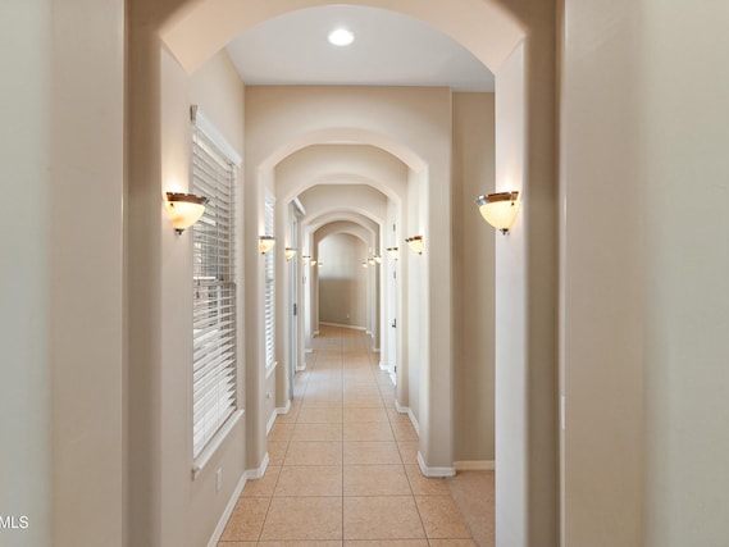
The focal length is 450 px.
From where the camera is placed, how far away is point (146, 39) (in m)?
1.97

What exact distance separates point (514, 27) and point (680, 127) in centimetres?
166

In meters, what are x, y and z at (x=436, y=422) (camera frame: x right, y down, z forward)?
(0.65, 1.34, 4.06)

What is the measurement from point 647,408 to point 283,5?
237 centimetres

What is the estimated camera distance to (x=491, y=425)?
13.9 ft

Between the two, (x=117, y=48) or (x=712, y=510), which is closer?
(x=712, y=510)

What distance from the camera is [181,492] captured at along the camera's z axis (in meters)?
2.25

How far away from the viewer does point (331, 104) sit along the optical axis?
4022mm

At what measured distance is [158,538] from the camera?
6.37ft

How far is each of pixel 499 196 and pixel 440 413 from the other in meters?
2.42

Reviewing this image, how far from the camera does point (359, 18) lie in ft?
9.70

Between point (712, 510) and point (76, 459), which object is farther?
point (76, 459)

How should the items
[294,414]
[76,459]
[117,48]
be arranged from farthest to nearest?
[294,414] > [117,48] > [76,459]

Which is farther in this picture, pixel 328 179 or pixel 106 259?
pixel 328 179

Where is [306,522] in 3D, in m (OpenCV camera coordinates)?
(-0.43, 1.85, 3.31)

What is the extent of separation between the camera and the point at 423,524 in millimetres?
3305

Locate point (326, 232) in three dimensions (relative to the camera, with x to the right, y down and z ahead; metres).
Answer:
(-1.19, -1.26, 13.68)

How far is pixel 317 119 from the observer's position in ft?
13.2

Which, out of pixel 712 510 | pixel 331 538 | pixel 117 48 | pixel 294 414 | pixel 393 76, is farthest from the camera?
pixel 294 414

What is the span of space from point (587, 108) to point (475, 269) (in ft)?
10.8

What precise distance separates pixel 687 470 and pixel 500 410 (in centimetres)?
176

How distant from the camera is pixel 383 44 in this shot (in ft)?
10.9

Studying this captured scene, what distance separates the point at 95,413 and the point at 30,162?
1.72 feet
